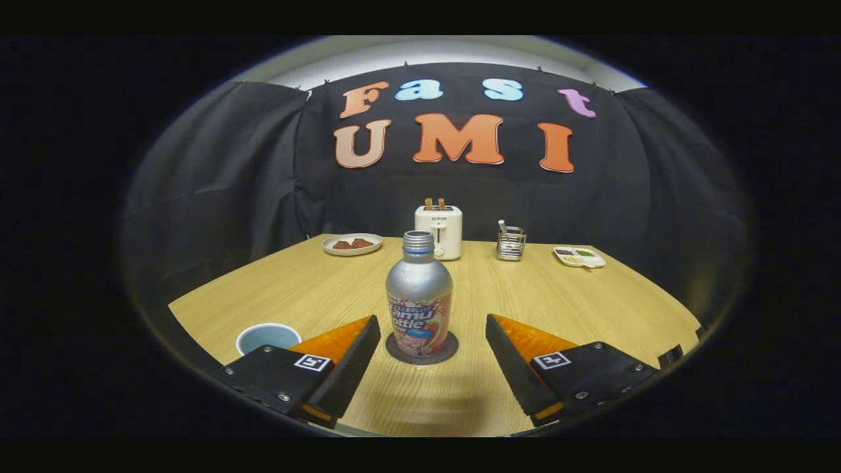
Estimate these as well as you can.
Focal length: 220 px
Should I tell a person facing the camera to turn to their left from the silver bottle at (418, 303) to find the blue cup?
no

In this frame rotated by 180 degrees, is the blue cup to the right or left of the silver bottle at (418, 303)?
right

